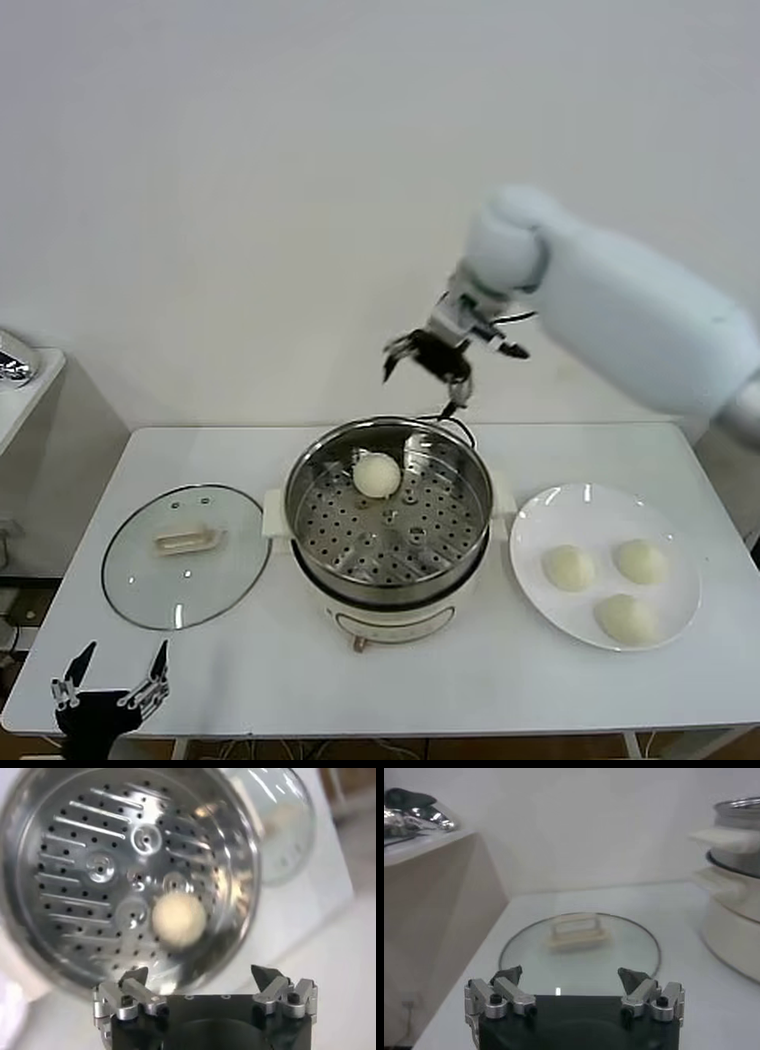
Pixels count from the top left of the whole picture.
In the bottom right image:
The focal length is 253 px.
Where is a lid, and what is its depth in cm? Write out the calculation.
Location: (580, 951)
Edge pixels: (500, 953), (660, 953)
Apparent span = 660 - 500 = 160 px
Physical span ≈ 28.1 cm
Depth = focal length × physical span / apparent span = 253 × 28.1 / 160 = 44.4 cm
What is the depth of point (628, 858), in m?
0.68
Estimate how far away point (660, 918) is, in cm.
52.6
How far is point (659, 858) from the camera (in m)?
0.67
